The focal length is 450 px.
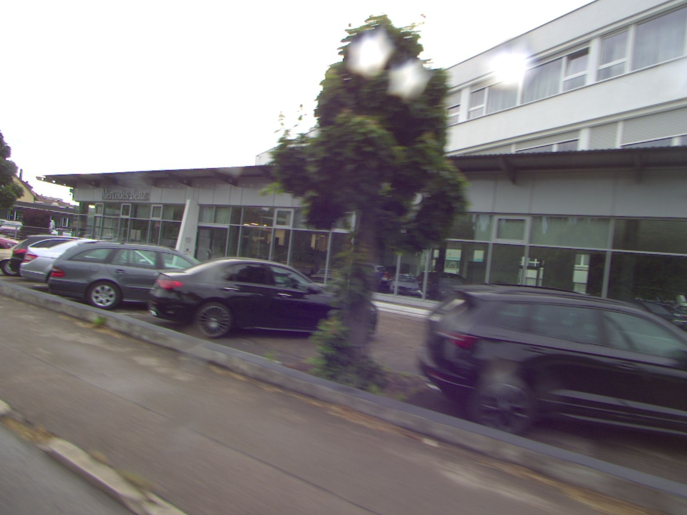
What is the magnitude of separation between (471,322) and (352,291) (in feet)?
5.72

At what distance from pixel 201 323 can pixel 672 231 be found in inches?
590

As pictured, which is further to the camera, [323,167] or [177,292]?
[177,292]

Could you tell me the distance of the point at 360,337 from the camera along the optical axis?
6308 millimetres

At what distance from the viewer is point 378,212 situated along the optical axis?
6402mm

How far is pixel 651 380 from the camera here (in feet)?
15.1

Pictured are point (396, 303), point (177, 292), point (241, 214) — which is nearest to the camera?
point (177, 292)

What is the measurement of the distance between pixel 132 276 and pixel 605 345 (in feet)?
29.9

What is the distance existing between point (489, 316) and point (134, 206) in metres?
28.9

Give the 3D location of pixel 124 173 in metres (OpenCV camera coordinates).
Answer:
(-12.84, -4.77, 26.52)

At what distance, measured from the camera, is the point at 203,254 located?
2540 cm

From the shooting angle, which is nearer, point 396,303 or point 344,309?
point 344,309

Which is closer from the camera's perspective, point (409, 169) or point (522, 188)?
point (409, 169)

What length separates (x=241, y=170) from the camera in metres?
20.7

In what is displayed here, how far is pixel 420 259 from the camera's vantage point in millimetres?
6623

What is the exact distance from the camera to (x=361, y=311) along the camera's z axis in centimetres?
631

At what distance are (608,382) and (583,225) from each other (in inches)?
412

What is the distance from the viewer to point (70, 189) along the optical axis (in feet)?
111

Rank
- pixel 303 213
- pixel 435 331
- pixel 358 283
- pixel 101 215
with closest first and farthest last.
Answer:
pixel 435 331, pixel 358 283, pixel 303 213, pixel 101 215

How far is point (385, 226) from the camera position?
20.7ft

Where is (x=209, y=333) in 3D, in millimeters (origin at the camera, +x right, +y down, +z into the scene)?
(-2406, 1321, 8031)

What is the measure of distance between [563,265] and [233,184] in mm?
17981

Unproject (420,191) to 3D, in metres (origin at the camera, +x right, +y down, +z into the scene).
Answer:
(1.03, -0.85, 5.95)
